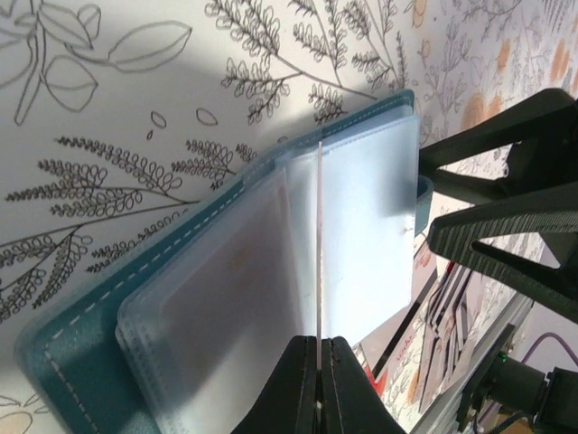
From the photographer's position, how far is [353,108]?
0.472 feet

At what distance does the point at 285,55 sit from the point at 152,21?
0.041 metres

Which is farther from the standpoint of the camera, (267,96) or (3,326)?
(267,96)

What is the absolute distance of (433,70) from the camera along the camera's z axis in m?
0.182

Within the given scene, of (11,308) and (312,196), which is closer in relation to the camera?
(11,308)

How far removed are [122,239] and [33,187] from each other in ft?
0.071

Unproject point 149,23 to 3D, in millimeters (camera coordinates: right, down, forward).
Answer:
(-29, -41, 84)

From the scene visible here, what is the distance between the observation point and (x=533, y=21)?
0.276 metres

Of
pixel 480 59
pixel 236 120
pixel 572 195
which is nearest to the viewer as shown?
pixel 236 120

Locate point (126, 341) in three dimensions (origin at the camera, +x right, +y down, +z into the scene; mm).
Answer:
(-36, 27, 88)

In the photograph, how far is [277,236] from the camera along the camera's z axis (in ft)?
0.376

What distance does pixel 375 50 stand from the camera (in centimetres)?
14.4

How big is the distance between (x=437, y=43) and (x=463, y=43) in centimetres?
3.3

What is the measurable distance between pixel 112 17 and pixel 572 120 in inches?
7.32

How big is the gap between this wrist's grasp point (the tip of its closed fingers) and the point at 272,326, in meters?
0.028

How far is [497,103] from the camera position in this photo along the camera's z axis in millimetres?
266

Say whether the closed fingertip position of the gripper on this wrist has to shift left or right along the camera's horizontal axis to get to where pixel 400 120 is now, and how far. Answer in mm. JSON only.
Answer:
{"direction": "right", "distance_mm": 32}

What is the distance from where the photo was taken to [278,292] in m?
0.120

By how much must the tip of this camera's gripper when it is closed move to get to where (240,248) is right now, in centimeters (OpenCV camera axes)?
(-2.0, -2.6, 1.0)

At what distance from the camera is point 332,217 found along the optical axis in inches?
4.85

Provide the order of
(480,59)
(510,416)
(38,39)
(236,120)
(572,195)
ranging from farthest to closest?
(510,416) > (480,59) > (572,195) > (236,120) > (38,39)

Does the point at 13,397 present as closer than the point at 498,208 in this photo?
Yes

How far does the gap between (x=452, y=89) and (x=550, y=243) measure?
93 mm

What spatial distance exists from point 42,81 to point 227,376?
0.266 ft

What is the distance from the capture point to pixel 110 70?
8.1 centimetres

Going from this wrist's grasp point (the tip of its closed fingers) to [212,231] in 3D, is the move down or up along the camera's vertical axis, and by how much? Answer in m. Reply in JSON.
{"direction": "up", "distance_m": 0.030}

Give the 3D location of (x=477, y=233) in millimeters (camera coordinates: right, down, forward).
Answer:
(70, 6, 140)
